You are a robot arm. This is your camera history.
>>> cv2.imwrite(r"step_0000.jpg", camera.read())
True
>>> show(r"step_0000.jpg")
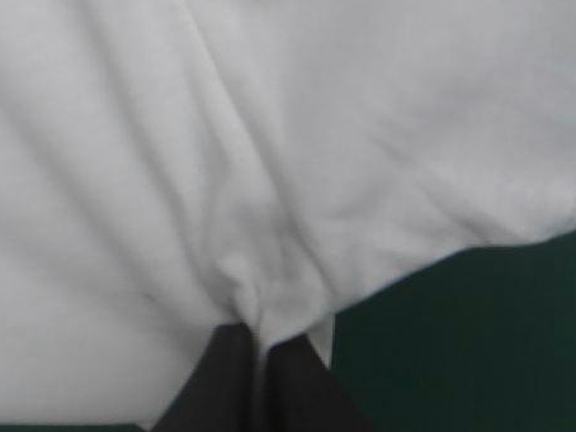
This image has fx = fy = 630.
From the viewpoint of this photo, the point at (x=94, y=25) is 11 cm away.
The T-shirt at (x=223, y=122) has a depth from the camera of 12 cm.
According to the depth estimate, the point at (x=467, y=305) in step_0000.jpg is 14 cm from the camera.
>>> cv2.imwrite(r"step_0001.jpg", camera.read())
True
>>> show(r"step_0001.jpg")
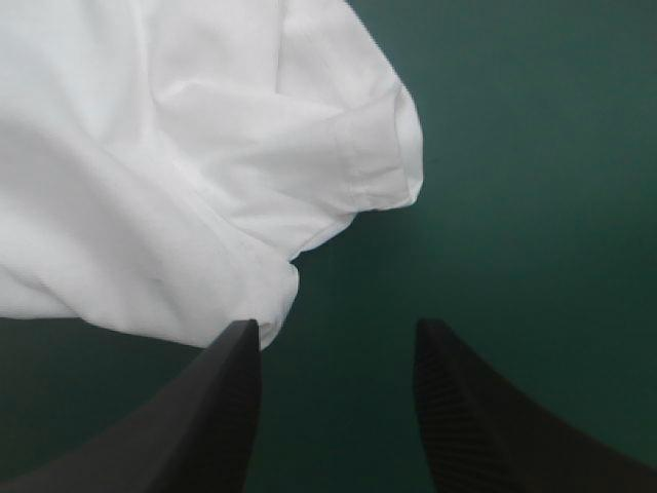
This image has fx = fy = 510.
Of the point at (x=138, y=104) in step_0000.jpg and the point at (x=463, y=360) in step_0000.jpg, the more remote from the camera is the point at (x=463, y=360) in step_0000.jpg.
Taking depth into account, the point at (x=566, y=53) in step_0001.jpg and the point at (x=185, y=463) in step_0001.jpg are 22 cm apart.
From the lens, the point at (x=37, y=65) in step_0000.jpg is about 11 cm away.
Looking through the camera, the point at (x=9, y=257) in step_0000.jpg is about 12 cm away.
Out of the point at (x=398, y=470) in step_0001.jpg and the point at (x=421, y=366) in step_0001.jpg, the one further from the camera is the point at (x=398, y=470) in step_0001.jpg.
